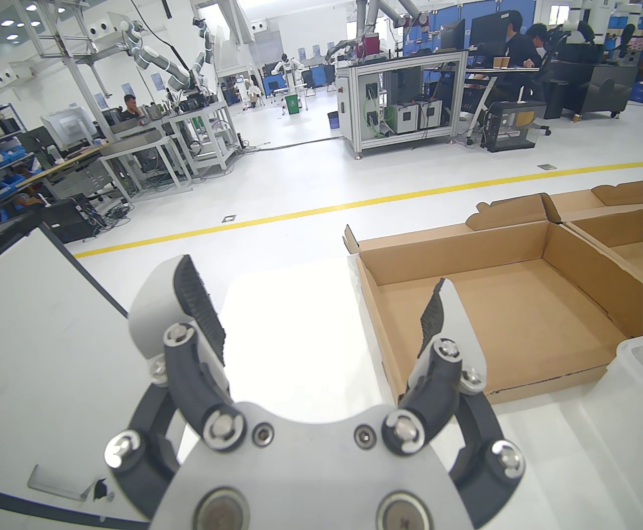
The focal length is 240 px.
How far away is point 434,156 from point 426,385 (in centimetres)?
307.1

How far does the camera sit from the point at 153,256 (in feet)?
6.686

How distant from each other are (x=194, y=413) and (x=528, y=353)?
366mm

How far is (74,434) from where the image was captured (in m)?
0.385

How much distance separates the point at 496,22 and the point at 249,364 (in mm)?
3569

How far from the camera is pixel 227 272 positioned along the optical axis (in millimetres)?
1692

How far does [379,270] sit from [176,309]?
1.153 feet

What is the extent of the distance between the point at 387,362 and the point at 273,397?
0.154 meters

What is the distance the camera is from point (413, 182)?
2.217m

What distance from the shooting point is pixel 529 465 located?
0.201 metres

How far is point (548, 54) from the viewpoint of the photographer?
2.385 meters

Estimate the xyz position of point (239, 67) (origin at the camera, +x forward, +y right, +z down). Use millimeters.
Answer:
(5173, -1651, -4529)

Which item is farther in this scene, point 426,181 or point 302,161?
point 302,161

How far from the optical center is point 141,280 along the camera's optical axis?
179.4 cm

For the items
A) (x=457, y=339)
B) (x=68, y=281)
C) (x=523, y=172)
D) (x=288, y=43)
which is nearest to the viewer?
(x=457, y=339)

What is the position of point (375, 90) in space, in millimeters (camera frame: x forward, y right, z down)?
(2596, 691, -1987)

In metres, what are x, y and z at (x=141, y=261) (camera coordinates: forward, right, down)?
(2.008, -1.466, -0.058)

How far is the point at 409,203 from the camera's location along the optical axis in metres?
1.950

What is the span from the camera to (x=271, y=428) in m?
0.062

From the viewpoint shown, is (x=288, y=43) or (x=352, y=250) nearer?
(x=352, y=250)

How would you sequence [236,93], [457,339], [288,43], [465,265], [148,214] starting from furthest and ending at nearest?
[236,93] > [288,43] > [148,214] > [465,265] > [457,339]

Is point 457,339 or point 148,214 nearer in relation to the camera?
point 457,339

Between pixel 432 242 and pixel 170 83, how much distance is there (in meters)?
3.852
